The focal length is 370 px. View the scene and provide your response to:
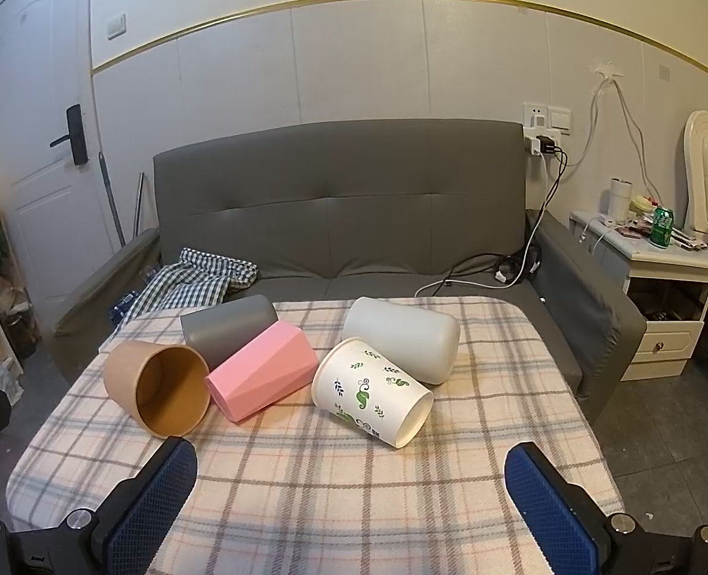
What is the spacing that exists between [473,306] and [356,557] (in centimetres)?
36.1

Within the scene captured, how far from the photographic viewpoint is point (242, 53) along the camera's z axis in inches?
38.28

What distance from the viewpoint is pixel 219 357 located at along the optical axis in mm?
361

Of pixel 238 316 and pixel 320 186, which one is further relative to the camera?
pixel 320 186

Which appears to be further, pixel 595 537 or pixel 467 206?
pixel 467 206

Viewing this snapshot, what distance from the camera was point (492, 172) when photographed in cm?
97.0

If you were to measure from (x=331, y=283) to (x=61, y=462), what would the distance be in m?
0.830

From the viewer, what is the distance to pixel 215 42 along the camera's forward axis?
3.128 ft

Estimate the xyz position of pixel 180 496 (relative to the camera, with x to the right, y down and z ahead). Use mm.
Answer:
(-50, 58, 85)

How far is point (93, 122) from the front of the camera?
106.9 cm

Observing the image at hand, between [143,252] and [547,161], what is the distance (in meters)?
1.335

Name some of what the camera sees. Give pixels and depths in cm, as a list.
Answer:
- leaf-printed paper cup (371, 391): 27.0 cm

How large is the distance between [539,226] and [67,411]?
1116 millimetres

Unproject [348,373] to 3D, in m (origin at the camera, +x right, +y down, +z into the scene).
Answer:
(-0.004, 0.066, 0.282)

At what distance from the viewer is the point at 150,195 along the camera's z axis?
1.186m

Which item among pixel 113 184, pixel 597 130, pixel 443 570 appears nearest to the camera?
pixel 443 570

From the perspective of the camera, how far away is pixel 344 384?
0.279 meters

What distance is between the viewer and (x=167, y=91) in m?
1.028
